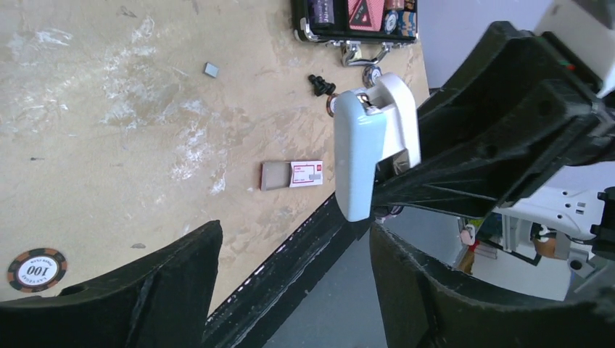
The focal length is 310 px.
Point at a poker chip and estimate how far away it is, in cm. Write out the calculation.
Position in the image: (37, 268)
Edges: (32, 250), (41, 290)
Apparent size = sqrt((41 - 32)^2 + (290 - 250)^2) = 41 px
Physical size ≈ 3.8 cm
Depth = focal length * physical size / apparent size = 310 * 3.8 / 41 = 28.7 cm
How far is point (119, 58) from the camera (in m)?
0.300
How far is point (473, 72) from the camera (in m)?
0.190
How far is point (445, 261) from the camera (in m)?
0.929
